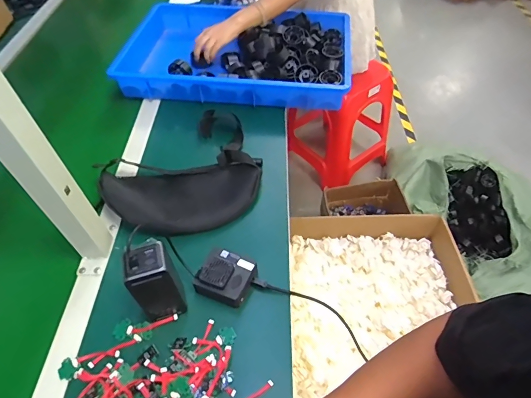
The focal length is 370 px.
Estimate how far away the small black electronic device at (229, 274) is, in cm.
56.9
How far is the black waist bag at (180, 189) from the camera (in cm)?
69.9
